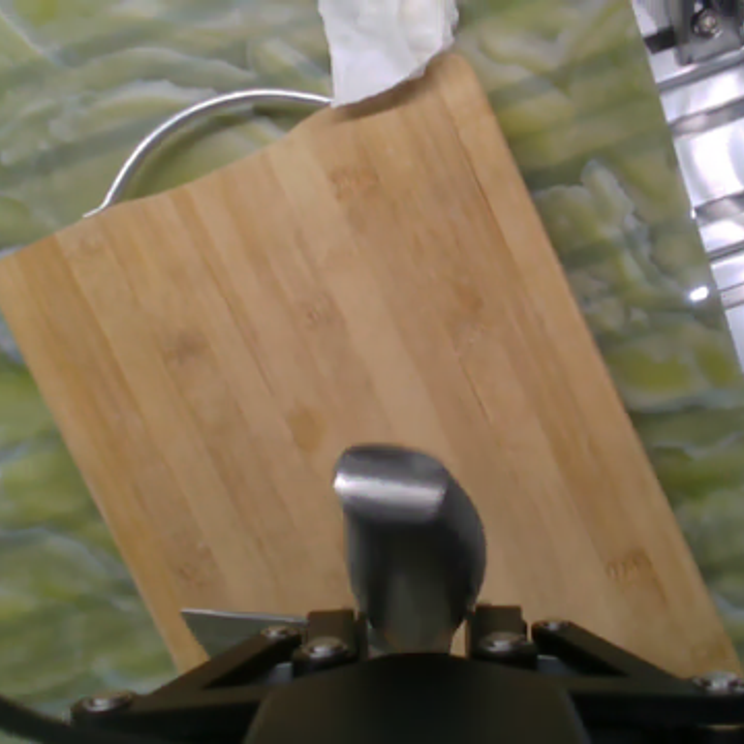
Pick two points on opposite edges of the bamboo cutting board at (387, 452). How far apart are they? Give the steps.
True size ≈ 23.3 cm
Opposite edges: (131, 568), (599, 358)
Size in the image = √((599 - 131)² + (568 - 358)²) = 513 px
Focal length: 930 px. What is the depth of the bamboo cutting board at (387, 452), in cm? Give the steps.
Distance from the camera = focal length × true size / size in the image = 930 × 23.3 / 513 = 42.2 cm
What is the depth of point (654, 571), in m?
0.424
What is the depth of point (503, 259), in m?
0.412
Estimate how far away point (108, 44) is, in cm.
42.4
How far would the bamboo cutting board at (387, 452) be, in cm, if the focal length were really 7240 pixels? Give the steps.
Distance from the camera = focal length × true size / size in the image = 7240 × 23.3 / 513 = 328.8 cm
